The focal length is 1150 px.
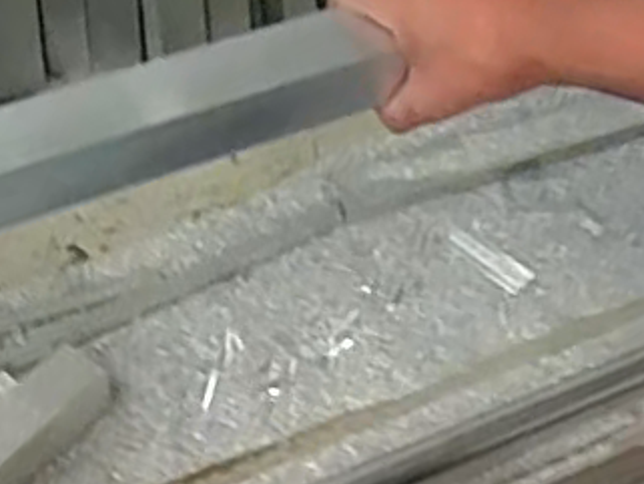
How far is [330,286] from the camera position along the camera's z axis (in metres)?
1.090

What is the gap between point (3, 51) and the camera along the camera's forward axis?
1740 millimetres

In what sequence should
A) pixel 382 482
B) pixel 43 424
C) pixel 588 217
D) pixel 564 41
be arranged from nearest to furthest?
pixel 564 41 < pixel 382 482 < pixel 43 424 < pixel 588 217

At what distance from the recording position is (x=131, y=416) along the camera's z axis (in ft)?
3.303

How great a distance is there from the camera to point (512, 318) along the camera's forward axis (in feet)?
3.515

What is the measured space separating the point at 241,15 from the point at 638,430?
1.046 metres

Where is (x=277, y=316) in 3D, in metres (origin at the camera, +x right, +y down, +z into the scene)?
(-0.041, 0.069, 1.067)

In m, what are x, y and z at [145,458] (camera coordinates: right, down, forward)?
(-0.152, 0.186, 0.986)

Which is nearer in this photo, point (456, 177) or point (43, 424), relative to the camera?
point (43, 424)

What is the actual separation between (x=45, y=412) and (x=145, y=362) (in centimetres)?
11.4

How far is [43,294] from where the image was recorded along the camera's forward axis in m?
1.077

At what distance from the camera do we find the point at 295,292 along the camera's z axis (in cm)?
108.8

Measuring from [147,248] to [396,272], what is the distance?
24.1 centimetres

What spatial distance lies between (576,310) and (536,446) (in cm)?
21.2

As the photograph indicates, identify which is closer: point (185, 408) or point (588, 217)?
point (185, 408)

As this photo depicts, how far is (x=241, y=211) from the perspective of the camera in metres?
1.131

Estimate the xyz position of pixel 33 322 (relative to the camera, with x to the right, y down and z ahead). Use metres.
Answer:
(-0.267, 0.074, 1.054)

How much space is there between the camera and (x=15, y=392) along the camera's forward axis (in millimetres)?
955

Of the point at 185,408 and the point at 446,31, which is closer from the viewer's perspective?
the point at 446,31

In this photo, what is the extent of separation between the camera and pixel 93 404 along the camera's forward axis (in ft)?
3.185

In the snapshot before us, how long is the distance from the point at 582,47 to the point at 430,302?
587 millimetres

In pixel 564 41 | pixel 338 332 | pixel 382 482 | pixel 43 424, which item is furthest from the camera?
pixel 338 332

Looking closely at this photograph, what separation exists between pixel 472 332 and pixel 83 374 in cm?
35.4
